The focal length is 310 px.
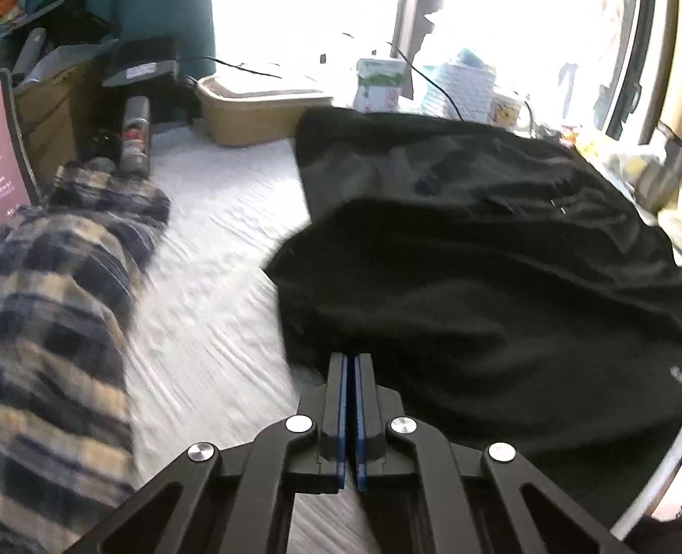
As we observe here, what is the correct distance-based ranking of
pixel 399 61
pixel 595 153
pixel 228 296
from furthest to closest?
pixel 595 153, pixel 399 61, pixel 228 296

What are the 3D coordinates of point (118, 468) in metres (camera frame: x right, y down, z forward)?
(-0.081, 0.068, 0.077)

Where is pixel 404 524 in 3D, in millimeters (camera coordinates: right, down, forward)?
(24, 94, 91)

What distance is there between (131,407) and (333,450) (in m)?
0.102

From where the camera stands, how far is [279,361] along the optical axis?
13.9 cm

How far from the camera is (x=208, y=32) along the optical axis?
287 mm

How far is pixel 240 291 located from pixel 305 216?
8.3 centimetres

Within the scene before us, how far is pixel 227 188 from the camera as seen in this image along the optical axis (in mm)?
244

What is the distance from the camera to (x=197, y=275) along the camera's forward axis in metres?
0.171

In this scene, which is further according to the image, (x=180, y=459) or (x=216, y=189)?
(x=216, y=189)

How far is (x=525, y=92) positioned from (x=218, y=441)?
655mm

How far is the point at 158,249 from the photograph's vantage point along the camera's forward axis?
0.183 metres

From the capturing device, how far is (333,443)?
2.76 inches

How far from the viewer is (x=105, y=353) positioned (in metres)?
0.105

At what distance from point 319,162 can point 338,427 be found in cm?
25.4

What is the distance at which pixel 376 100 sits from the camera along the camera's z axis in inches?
13.45

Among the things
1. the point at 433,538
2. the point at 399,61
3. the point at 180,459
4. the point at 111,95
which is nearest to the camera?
the point at 433,538

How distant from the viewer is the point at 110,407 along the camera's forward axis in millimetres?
95

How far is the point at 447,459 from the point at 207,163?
30.9cm

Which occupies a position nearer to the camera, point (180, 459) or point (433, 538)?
point (433, 538)

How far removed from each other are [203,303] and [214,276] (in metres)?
0.021

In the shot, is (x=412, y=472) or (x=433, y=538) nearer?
(x=433, y=538)

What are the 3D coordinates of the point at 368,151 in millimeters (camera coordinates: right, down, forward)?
(28, -130, 307)
